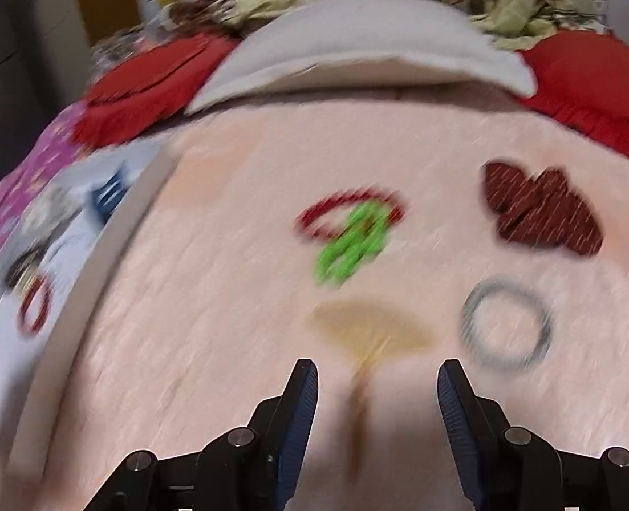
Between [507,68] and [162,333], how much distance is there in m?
0.402

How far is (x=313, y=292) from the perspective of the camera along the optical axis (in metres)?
0.216

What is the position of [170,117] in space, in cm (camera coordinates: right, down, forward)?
(-21.8, -20.3, 46.4)

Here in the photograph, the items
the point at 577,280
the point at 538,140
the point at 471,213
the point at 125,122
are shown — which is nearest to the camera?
the point at 577,280

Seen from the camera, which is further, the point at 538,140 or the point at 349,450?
the point at 538,140

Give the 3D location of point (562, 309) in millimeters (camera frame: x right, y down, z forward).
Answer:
(149, 32, 173)

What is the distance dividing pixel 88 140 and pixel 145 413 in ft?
1.543

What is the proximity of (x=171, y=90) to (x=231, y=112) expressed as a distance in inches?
4.02

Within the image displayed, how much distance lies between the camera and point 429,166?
11.22 inches

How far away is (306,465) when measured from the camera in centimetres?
14.7

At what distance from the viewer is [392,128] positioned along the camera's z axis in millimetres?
337

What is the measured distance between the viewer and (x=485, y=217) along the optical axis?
0.236m

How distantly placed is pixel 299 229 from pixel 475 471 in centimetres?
20.8

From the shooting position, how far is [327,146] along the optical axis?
329 mm

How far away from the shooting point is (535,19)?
638 mm

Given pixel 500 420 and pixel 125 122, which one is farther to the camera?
pixel 125 122

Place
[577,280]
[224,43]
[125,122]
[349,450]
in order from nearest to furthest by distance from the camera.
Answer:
[349,450] → [577,280] → [125,122] → [224,43]

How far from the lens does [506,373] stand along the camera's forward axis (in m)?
0.157

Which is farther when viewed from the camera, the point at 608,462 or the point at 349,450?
the point at 349,450

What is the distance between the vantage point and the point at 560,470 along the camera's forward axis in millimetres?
52

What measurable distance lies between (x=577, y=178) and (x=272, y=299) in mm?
283

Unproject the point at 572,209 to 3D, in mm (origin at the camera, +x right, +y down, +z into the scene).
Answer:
(177, -36, 195)

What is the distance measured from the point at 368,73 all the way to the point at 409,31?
0.069m
